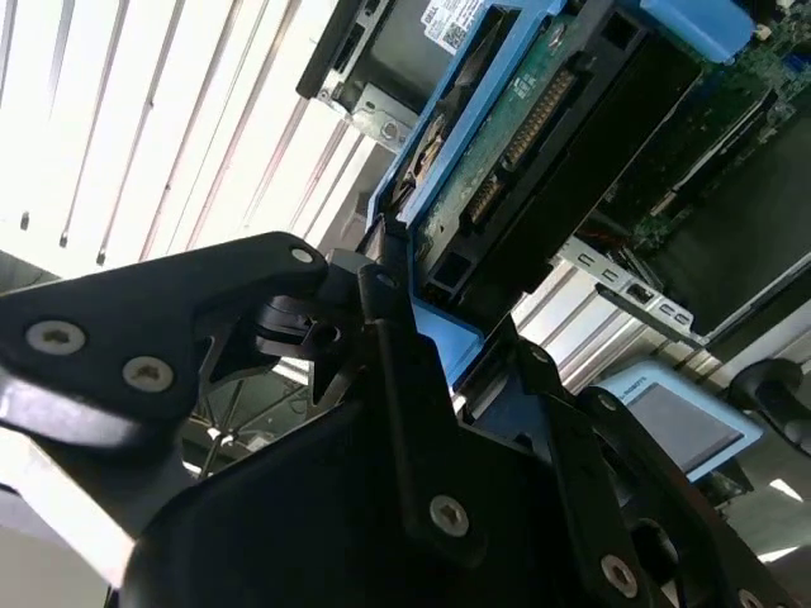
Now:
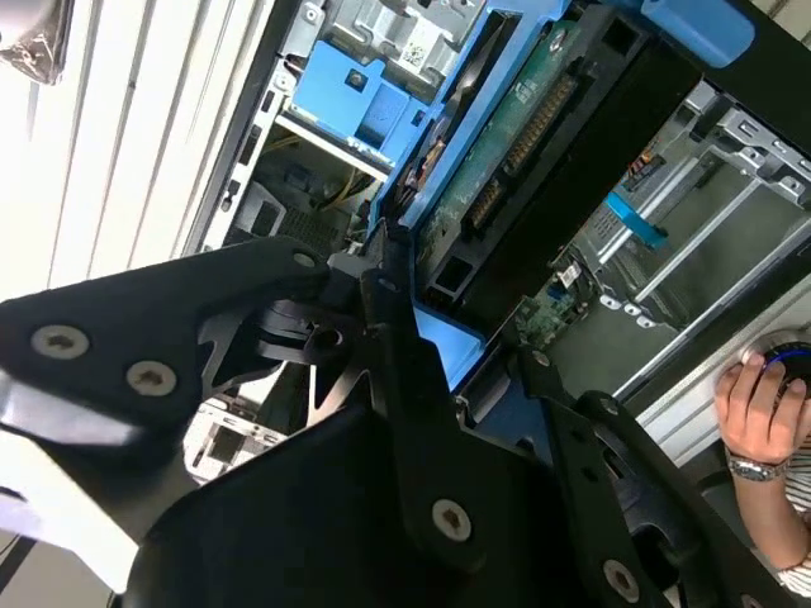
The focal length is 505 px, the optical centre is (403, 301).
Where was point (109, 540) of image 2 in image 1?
on the gripper
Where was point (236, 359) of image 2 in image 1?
on the gripper
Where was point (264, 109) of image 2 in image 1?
out of view
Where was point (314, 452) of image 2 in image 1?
on the gripper
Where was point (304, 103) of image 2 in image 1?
out of view
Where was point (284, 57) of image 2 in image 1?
out of view
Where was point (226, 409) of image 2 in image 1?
hidden
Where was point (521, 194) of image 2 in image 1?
moved
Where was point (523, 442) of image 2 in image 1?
on the gripper
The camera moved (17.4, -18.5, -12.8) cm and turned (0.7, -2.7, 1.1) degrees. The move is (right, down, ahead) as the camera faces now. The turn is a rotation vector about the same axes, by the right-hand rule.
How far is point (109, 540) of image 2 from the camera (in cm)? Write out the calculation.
Match in image 1: it moves with the camera, so can't triangulate
Depth by eye ~ 6.1 cm
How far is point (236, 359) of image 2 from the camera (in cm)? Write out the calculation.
Match in image 1: it moves with the camera, so can't triangulate
Depth by eye ~ 9.9 cm
